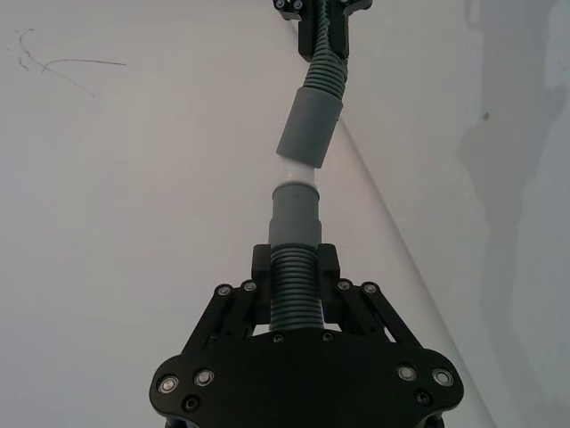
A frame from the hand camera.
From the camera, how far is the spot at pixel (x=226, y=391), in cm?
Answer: 10.1 cm
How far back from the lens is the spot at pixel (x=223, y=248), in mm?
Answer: 400 mm
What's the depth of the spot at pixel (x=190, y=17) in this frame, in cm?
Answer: 48.6 cm
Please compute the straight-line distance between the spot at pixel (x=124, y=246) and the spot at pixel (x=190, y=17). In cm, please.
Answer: 32.9 cm
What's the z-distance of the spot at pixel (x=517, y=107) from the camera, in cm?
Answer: 27.5 cm
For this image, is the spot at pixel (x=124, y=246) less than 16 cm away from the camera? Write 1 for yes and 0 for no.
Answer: 0
